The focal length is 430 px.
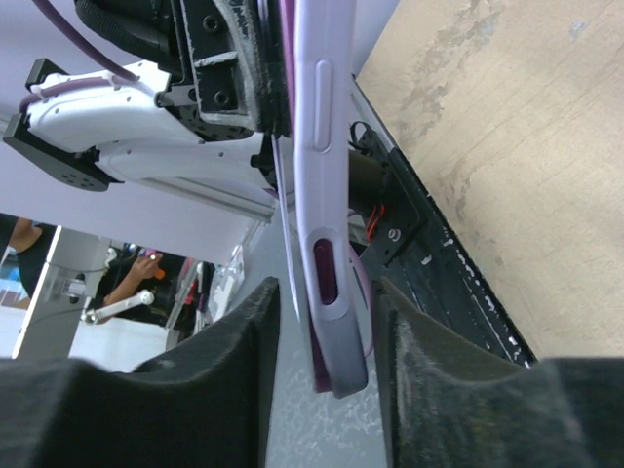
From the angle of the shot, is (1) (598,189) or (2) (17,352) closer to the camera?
(1) (598,189)

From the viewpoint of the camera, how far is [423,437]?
0.066m

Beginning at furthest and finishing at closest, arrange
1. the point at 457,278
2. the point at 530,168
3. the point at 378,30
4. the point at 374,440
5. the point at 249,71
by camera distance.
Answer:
the point at 378,30
the point at 374,440
the point at 457,278
the point at 530,168
the point at 249,71

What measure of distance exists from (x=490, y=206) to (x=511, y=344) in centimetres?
11.6

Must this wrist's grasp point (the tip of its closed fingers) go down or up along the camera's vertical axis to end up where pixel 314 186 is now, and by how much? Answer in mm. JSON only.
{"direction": "up", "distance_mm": 28}

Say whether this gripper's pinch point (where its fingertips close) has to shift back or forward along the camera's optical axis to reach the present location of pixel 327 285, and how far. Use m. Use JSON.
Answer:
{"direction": "back", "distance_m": 0.041}

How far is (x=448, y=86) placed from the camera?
443 millimetres

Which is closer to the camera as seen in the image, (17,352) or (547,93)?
(547,93)

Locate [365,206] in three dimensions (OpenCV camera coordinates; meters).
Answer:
(0.060, -0.031, 0.475)

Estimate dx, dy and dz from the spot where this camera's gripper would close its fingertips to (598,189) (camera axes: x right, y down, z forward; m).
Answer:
(0.183, -0.047, 0.119)

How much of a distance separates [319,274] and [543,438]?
7.4cm

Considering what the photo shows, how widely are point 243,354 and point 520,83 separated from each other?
364mm

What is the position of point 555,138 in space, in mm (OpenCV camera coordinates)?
(182, -71, 308)

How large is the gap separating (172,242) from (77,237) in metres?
0.281

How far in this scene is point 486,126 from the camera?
377 mm

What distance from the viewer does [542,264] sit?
0.951 feet

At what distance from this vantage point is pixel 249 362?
0.089m

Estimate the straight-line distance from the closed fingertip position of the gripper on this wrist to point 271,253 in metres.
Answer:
0.623

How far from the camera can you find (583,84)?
0.297 m

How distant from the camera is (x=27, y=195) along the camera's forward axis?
903 mm

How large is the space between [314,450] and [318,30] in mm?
483

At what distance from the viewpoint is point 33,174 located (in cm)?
85.6

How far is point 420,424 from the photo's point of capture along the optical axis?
0.068 m

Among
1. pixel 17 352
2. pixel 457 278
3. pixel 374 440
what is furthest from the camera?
pixel 17 352

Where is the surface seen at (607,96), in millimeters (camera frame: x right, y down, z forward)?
(202, -94, 278)

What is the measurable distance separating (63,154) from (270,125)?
1.315 feet

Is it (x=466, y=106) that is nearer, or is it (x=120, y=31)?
(x=120, y=31)
